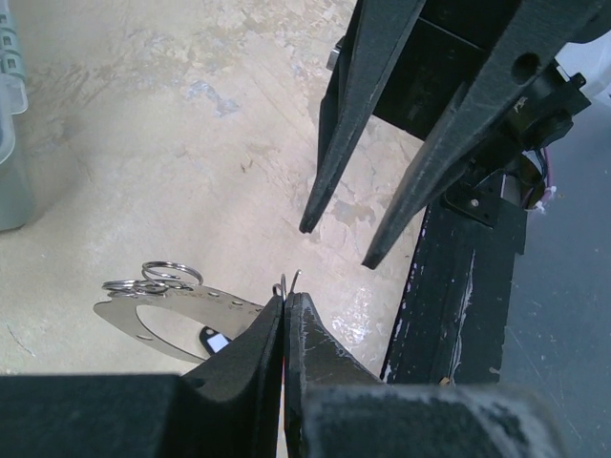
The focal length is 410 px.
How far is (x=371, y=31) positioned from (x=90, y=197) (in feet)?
1.02

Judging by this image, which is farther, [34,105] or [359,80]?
[34,105]

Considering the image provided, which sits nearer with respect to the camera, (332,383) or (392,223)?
(332,383)

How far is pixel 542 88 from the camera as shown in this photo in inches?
15.12

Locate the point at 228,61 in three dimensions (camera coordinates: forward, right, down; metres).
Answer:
(0.470, -0.088, -0.191)

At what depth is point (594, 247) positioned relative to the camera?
500 millimetres

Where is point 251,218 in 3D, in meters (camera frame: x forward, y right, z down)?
(0.393, -0.051, -0.010)

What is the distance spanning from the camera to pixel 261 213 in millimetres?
398

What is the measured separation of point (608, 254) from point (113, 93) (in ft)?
1.98

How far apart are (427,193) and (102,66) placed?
40.7 cm

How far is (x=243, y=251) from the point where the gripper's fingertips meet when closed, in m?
0.23

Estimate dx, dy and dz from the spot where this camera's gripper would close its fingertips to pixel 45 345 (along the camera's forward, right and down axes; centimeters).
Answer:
(15.1, -18.5, 6.0)

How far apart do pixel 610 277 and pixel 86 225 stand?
57.6 centimetres

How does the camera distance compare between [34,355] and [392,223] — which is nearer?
[392,223]

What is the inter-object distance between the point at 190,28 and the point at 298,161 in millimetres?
208

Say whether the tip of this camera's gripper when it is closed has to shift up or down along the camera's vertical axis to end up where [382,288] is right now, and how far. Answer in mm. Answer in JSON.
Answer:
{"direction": "down", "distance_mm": 33}

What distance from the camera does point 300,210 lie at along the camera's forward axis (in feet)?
1.35

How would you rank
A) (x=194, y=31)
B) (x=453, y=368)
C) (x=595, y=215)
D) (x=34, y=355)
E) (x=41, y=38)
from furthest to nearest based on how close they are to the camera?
(x=595, y=215), (x=194, y=31), (x=41, y=38), (x=453, y=368), (x=34, y=355)

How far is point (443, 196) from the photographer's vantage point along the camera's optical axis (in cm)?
46.2

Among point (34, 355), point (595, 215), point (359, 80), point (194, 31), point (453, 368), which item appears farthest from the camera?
point (595, 215)

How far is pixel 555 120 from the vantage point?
38.8cm

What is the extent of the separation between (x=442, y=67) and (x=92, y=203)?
1.020 ft

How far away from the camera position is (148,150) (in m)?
0.39

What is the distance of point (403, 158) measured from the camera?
1.584ft

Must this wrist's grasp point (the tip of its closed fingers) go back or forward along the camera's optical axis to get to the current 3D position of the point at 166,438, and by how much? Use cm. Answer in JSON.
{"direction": "back", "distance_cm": 11.3}

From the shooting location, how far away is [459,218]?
1.512 ft

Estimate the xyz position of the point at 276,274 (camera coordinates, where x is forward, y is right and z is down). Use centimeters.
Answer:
(37.5, -2.6, 4.1)
